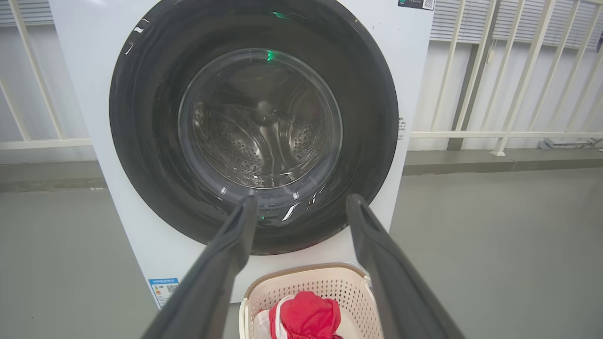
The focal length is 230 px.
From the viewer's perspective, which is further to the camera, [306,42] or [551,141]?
[551,141]

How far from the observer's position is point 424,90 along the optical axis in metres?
1.410

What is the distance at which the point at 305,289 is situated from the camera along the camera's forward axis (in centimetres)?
58.0

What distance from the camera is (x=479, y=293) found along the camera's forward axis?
25.65 inches

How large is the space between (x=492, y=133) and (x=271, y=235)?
1.744m

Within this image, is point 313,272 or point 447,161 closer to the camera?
point 313,272

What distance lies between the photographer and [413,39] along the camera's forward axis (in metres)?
0.404

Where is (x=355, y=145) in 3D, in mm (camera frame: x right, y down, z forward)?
(103, -35, 438)

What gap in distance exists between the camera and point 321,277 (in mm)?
580

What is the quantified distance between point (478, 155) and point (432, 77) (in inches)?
25.38

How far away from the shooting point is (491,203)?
108.7cm

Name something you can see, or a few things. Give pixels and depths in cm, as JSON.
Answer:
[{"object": "white washing machine", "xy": [80, 71], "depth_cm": 34.6}, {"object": "cream basket", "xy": [311, 276], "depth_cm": 57.5}]

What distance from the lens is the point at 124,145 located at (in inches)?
14.63

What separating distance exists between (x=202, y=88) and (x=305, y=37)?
19.1cm

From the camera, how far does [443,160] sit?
1.515m

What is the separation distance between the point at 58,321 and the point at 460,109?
2.132 m

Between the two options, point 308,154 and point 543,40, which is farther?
point 543,40

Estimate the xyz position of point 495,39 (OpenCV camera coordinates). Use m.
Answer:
(1.190, -0.768, 1.360)
